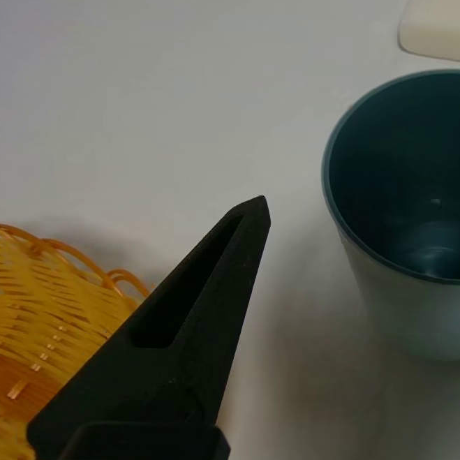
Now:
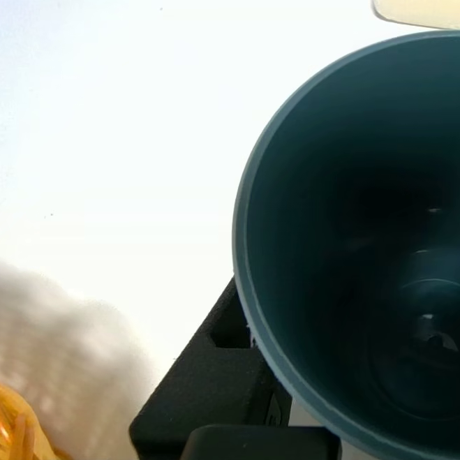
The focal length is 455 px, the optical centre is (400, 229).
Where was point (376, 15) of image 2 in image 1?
[399, 46]
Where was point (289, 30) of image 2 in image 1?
[329, 56]
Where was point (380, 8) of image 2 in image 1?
[402, 41]
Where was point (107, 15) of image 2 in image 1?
[179, 41]
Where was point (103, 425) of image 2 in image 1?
hidden
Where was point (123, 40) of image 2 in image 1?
[194, 61]
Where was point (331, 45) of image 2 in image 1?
[364, 69]
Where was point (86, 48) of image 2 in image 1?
[162, 66]
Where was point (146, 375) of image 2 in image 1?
hidden
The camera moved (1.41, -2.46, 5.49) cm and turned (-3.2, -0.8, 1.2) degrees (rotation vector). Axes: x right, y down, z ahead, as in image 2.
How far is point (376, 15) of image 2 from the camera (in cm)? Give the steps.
Match in image 1: (399, 46)
Lens distortion: small
Corrected for the turn = (399, 46) rotated by (3.2, 0.8, -1.2) degrees = (401, 16)
Parallax in x = 401 − 376 = 25 px
Pixels from centre = 401 − 400 = 1 px
Depth = (focal length × move right − pixels from centre × move ahead) ÷ parallax = (455 × 1.41 − 1 × 5.49) ÷ 25 = (641.55 − 5.49) ÷ 25 = 636.06 ÷ 25 = 25.4 cm
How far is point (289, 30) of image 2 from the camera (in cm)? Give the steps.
Match in image 1: (329, 56)
Lens distortion: small
Corrected for the turn = (329, 56) rotated by (3.2, 0.8, -1.2) degrees = (330, 28)
Parallax in x = 330 − 289 = 41 px
Pixels from centre = 330 − 400 = -70 px
Depth = (focal length × move right − pixels from centre × move ahead) ÷ parallax = (455 × 1.41 − (-70) × 5.49) ÷ 41 = (641.55 − (-384.3)) ÷ 41 = 1025.85 ÷ 41 = 25.0 cm
